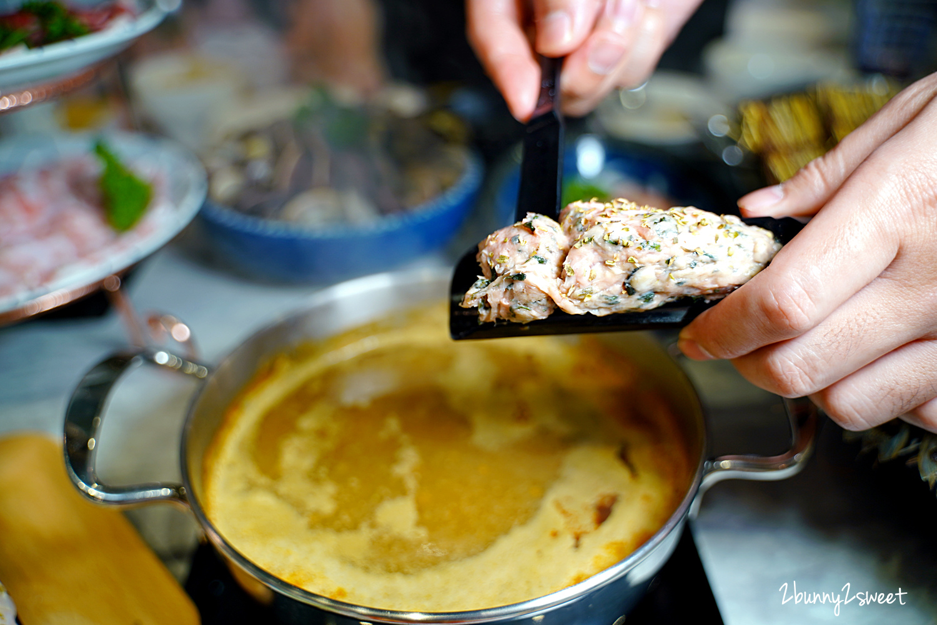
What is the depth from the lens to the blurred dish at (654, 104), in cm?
76.9
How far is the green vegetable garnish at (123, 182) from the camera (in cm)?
56.9
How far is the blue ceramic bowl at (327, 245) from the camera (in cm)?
61.2
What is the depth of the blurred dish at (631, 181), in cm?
67.1
